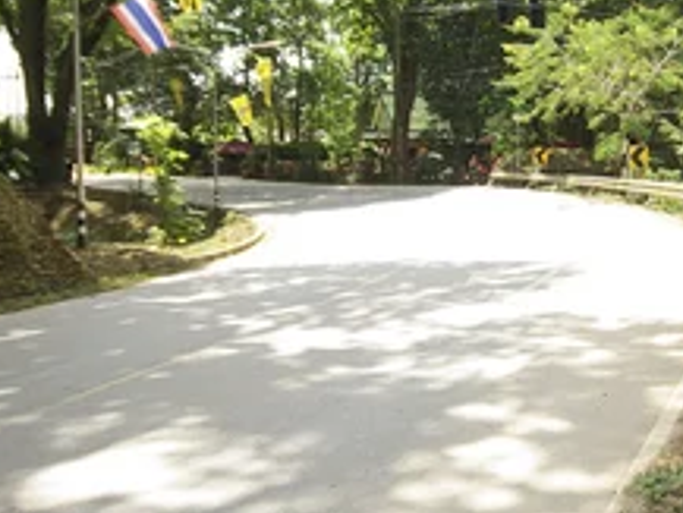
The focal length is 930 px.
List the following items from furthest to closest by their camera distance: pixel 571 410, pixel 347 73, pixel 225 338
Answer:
pixel 347 73 → pixel 225 338 → pixel 571 410

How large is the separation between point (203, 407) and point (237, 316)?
334 centimetres

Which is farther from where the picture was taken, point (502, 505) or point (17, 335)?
point (17, 335)

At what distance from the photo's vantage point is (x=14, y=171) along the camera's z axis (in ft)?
85.8

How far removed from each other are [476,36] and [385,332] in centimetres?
3441

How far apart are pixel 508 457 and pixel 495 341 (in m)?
2.68

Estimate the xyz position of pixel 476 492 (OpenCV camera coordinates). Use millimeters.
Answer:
(647, 1089, 4366)

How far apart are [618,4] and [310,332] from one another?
891 inches

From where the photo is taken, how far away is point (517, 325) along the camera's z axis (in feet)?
26.1

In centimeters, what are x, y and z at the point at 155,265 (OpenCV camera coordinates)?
(-263, 9, 1484)

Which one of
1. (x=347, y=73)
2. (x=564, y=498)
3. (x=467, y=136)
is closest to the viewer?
(x=564, y=498)

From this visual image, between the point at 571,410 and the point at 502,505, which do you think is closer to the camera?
the point at 502,505

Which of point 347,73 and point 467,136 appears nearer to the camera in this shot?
point 467,136

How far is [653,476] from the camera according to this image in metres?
4.15

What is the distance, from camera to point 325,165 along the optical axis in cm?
4570

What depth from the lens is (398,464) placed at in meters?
4.77

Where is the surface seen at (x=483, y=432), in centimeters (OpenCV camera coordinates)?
(81, 97, 519)

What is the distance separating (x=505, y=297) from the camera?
9.36 metres

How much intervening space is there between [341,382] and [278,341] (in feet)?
5.30

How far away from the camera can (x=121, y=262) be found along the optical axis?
14964mm

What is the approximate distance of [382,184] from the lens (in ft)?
135

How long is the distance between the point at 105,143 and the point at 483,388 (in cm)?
3351

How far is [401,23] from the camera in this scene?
133 ft
